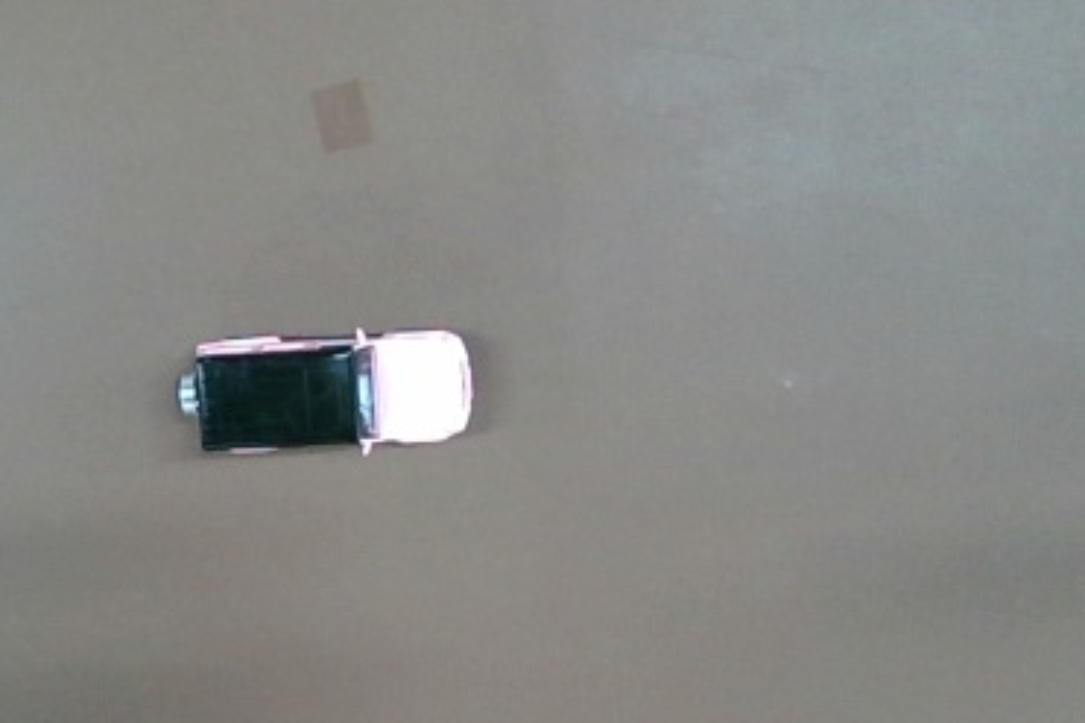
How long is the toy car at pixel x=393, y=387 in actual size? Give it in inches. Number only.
5.4
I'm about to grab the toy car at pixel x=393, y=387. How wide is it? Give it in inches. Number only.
1.9
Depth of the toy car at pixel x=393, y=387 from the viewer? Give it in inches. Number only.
20.5
